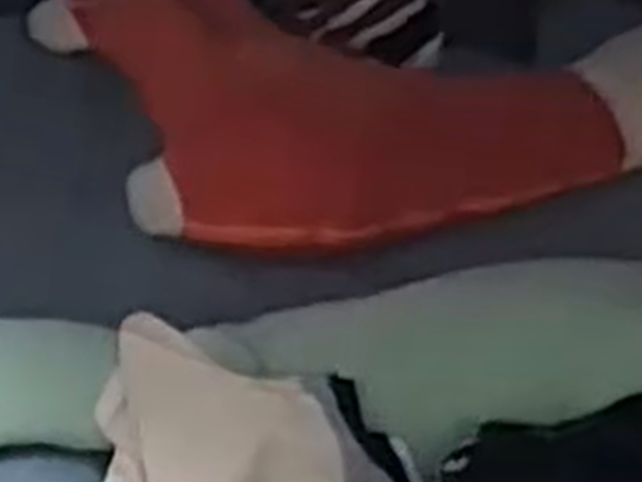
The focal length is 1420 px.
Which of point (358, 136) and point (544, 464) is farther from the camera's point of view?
point (358, 136)

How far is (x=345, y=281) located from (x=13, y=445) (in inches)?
15.98

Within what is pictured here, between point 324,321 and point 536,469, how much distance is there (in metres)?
0.22

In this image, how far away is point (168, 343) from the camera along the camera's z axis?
3.921 feet

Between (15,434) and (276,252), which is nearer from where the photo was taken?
(15,434)

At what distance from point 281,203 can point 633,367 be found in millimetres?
407

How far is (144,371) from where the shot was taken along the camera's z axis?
3.910 feet

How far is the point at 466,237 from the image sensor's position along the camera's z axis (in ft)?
5.12

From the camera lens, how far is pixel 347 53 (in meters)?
1.61

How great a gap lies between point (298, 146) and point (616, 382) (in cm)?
44.2

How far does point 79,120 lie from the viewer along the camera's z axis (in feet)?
5.17

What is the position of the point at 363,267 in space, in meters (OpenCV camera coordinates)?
(0.044, 0.027, 1.497)

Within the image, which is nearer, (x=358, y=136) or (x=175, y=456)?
(x=175, y=456)

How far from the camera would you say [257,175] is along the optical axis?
1.50 metres

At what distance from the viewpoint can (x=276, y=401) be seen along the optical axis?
117.5cm

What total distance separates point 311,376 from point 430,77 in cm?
53.5

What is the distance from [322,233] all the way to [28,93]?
398 mm

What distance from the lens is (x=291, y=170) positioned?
1502 millimetres

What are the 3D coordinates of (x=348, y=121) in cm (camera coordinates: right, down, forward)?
(3.0, -12.9, 153.6)

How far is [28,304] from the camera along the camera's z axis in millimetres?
1410

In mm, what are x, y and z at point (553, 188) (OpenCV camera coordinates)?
(251, -57, 1554)
